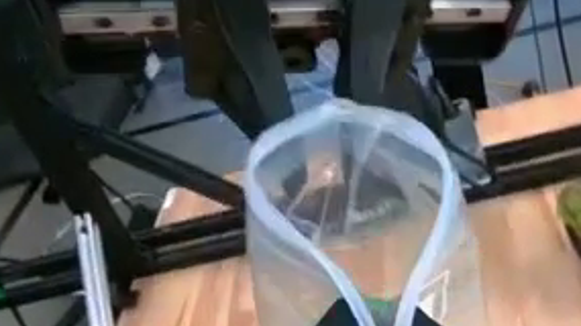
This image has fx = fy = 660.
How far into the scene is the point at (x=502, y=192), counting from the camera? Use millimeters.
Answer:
around 719 mm
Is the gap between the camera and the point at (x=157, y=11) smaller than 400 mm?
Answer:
yep
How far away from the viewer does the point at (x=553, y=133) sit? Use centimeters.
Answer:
around 75.3 cm
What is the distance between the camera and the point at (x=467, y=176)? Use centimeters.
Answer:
around 73.1 cm
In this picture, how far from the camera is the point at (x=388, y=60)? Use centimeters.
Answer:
around 22.8 cm
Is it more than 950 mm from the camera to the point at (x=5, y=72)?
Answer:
nope
